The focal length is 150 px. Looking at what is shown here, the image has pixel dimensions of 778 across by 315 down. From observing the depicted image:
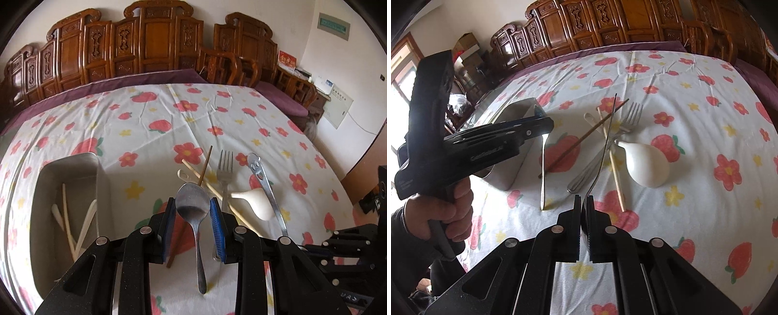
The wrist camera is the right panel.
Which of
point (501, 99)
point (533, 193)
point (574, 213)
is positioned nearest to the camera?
point (574, 213)

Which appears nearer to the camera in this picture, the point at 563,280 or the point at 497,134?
the point at 497,134

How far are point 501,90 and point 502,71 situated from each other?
1208 mm

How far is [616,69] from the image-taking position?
1.161 ft

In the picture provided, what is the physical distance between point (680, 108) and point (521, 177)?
1.040ft

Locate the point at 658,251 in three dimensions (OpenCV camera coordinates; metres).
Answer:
(0.036, 0.042, 0.056)

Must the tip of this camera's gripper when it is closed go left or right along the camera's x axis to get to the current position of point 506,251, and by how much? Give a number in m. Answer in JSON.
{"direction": "left", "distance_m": 0.038}

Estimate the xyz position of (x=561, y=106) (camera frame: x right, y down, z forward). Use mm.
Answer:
(-54, -135, 334)

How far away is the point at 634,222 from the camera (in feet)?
0.509

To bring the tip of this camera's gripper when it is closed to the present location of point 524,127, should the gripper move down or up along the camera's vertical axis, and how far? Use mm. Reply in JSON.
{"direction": "up", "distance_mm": 71}

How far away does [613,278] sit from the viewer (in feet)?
0.417

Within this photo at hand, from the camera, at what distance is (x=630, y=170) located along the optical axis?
0.181m

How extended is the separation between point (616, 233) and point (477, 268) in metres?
0.071

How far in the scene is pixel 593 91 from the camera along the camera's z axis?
324 mm

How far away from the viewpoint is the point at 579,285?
133 mm

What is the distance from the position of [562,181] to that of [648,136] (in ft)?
0.481

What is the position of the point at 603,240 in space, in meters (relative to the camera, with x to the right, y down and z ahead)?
(0.010, 0.040, 0.071)

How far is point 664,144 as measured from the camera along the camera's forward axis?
0.631 ft

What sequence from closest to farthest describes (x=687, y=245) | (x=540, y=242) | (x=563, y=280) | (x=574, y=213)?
(x=540, y=242), (x=574, y=213), (x=687, y=245), (x=563, y=280)

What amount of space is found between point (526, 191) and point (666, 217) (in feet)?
0.690

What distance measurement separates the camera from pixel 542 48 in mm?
1084

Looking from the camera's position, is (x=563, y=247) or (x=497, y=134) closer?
(x=563, y=247)

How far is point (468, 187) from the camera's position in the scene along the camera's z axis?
11.8 centimetres

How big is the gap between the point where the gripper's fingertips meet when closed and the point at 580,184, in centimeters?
7.7

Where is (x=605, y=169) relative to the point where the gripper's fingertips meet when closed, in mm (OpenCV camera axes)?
(29, -28, 75)

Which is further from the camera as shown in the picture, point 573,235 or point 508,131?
point 508,131

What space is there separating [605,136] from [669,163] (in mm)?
107
